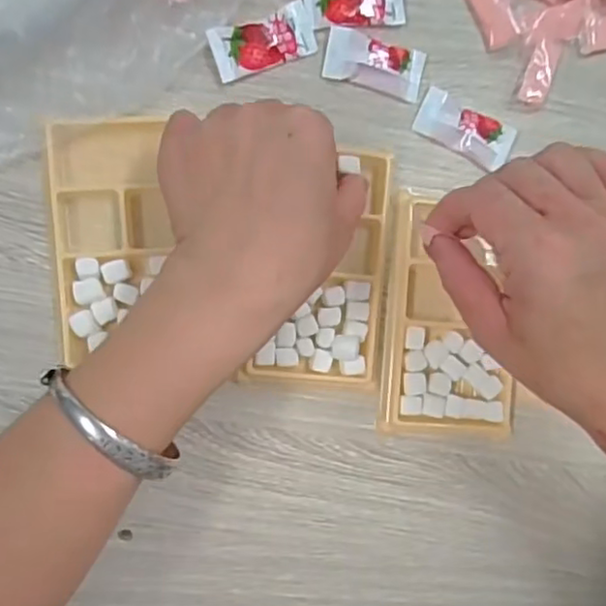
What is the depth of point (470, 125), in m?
0.37
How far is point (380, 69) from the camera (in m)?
0.36
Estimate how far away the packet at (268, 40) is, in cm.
35.3
